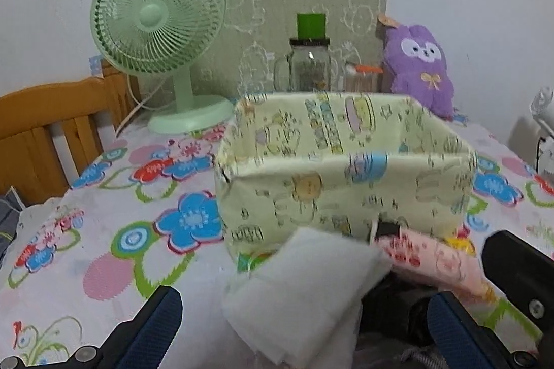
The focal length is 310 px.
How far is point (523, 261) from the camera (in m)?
0.08
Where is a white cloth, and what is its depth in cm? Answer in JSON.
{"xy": [287, 308], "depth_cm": 16.0}
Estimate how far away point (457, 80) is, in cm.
67.3
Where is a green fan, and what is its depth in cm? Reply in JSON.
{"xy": [160, 5], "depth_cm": 33.8}
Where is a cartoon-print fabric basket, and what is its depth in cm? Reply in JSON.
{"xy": [340, 161], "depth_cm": 19.8}
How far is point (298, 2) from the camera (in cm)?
55.3
